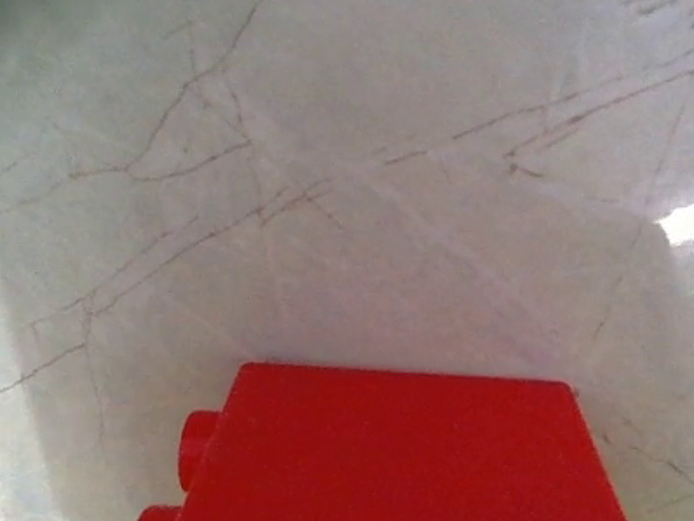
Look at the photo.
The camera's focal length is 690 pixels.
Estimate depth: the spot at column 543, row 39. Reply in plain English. 0.064 m or so.
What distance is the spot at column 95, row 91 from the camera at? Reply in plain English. I'd say 0.070 m.
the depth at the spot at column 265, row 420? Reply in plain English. It's 0.068 m away.
